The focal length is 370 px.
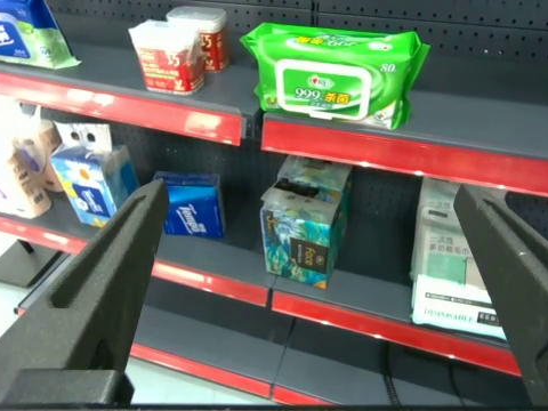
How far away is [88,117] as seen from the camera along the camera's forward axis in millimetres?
816

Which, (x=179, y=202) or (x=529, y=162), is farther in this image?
(x=179, y=202)

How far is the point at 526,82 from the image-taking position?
1.838 feet

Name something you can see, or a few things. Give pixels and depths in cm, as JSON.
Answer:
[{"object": "teal box", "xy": [308, 224], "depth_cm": 63.7}, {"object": "green wipes pack", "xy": [335, 73], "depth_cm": 42.4}]

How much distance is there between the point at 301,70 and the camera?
43.5cm

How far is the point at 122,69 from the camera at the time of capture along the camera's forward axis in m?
0.593

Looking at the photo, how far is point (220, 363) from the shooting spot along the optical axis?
0.968m

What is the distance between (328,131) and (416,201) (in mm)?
461

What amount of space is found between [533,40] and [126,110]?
0.636 meters

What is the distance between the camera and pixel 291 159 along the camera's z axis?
74.3 centimetres

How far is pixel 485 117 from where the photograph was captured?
486 mm

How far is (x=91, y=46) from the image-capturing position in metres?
0.672

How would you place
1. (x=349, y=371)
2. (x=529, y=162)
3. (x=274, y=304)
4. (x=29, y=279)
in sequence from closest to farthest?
1. (x=529, y=162)
2. (x=274, y=304)
3. (x=349, y=371)
4. (x=29, y=279)

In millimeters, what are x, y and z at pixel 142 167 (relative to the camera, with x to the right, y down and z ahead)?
(-355, -103, 1027)

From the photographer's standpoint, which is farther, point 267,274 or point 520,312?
point 267,274

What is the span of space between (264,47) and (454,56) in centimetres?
38.1

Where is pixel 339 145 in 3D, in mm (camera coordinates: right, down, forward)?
(83, -76, 475)

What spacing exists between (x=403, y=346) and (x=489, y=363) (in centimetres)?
36.6
